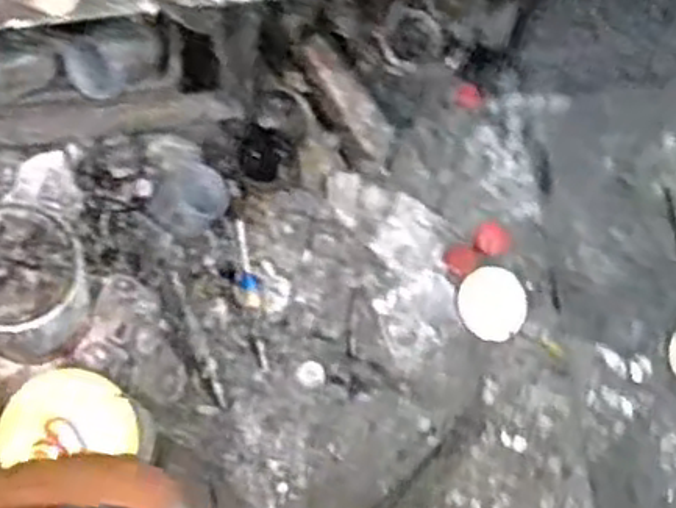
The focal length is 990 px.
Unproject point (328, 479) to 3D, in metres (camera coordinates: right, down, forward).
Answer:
(-0.013, 0.321, 1.401)

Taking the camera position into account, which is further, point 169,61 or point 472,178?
point 472,178

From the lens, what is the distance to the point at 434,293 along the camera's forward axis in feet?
4.83

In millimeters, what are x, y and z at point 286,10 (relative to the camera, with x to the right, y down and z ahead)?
(-73, -340, 1389)

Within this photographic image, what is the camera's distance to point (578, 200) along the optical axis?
153.6 cm

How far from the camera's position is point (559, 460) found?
1.45 m

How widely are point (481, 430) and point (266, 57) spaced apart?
0.62 metres

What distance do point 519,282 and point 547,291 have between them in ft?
0.31

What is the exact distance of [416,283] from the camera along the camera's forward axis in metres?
1.48

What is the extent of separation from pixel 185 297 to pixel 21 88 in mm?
381

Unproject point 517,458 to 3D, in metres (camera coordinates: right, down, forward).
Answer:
(0.260, 0.297, 1.441)

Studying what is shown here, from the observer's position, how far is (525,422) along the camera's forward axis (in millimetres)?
1455

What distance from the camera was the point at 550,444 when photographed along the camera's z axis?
1454mm

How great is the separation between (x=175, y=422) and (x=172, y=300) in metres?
0.18

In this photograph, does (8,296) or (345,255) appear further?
(345,255)

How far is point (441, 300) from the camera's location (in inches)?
57.97

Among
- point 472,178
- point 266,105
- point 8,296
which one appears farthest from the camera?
point 472,178

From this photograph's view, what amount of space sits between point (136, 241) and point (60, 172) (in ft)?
0.52

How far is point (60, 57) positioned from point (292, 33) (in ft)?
1.09

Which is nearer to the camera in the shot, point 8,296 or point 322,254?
point 8,296

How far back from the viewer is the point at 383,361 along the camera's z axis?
1.46 metres

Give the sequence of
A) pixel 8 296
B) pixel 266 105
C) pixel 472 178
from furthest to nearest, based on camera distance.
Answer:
pixel 472 178 → pixel 266 105 → pixel 8 296

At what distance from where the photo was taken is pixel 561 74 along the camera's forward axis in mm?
1535
